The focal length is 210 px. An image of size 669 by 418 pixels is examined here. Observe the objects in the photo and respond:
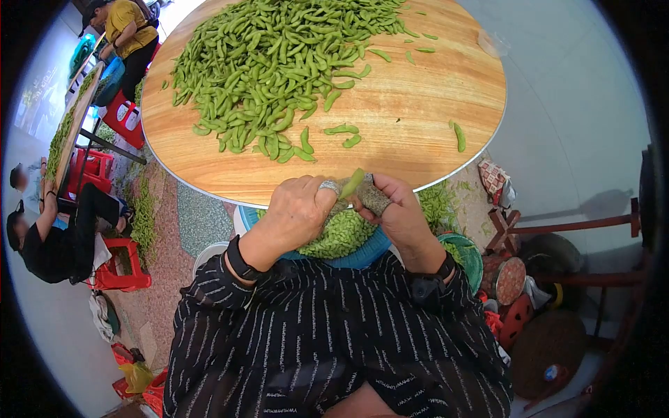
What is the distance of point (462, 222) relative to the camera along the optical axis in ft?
3.419

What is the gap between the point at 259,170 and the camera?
339mm

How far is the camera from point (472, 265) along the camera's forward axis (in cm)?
69.6

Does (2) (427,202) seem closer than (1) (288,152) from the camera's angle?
No

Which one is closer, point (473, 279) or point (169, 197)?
point (473, 279)

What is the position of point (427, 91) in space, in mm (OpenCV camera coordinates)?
(194, -219, 359)

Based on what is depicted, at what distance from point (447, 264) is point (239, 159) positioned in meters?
0.364

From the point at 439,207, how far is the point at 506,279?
1.748 ft

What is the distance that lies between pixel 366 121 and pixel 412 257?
0.235 meters

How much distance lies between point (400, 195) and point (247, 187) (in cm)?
24.0

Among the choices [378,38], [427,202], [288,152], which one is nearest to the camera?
[288,152]

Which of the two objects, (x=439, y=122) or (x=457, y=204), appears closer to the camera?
(x=439, y=122)

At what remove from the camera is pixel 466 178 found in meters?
1.085

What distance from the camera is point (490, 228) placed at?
1.017 metres

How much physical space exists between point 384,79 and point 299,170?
0.247 metres

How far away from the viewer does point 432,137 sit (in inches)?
13.57

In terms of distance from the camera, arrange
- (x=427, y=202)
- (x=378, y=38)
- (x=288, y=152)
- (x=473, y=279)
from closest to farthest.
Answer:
(x=288, y=152) → (x=378, y=38) → (x=473, y=279) → (x=427, y=202)

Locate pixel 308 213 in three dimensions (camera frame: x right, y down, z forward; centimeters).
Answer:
(-2.5, 1.4, 22.8)

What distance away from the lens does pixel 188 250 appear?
41.83 inches

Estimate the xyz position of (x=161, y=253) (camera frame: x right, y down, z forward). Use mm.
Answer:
(-1132, 357, 1052)

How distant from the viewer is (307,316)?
0.224 m

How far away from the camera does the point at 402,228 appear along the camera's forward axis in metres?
0.223

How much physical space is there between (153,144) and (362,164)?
472mm
